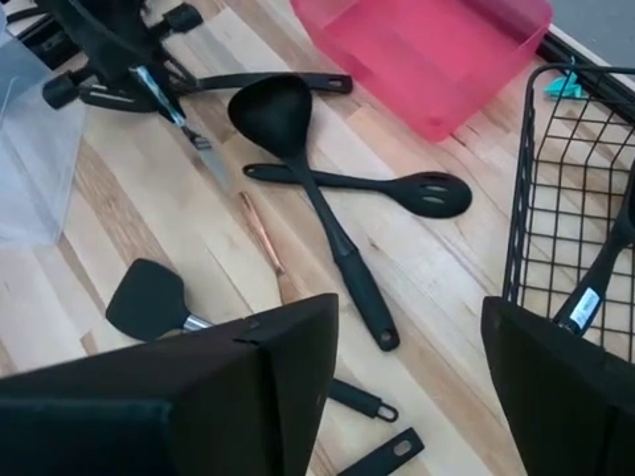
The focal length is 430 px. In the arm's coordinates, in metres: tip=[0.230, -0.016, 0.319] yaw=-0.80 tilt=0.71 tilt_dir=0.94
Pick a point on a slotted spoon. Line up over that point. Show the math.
Slotted spoon: at (384, 185)
Going straight down, the gripper lands at: (433, 372)
Offset right in the image ≈ -0.044 m
Offset up in the image ≈ 0.196 m
Image right, in the arm's axes = (cos(yaw), sin(yaw)) = (cos(-0.80), sin(-0.80)) = (0.697, -0.717)
Image up, in the arm's axes = (-sin(yaw), cos(yaw)) = (0.717, 0.697)
Move = offset right · image right + offset up · image up = -0.044 · (0.697, -0.717) + 0.196 · (0.717, 0.697) = (0.110, 0.168) m
Goal = tip + move = (0.230, -0.016) + (0.110, 0.168) = (0.340, 0.152) m
Length of the move = √(0.110² + 0.168²) = 0.201 m
Lined up already (within 0.02 m)? 0.201 ≥ 0.02, so no
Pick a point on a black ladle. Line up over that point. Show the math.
Black ladle: at (278, 113)
Going straight down, the gripper lands at: (433, 372)
Offset right in the image ≈ -0.161 m
Offset up in the image ≈ 0.282 m
Image right, in the arm's axes = (cos(yaw), sin(yaw)) = (cos(-0.80), sin(-0.80)) = (0.697, -0.717)
Image up, in the arm's axes = (-sin(yaw), cos(yaw)) = (0.717, 0.697)
Move = offset right · image right + offset up · image up = -0.161 · (0.697, -0.717) + 0.282 · (0.717, 0.697) = (0.090, 0.312) m
Goal = tip + move = (0.230, -0.016) + (0.090, 0.312) = (0.320, 0.296) m
Length of the move = √(0.090² + 0.312²) = 0.325 m
Lined up already (within 0.02 m)? 0.325 ≥ 0.02, so no
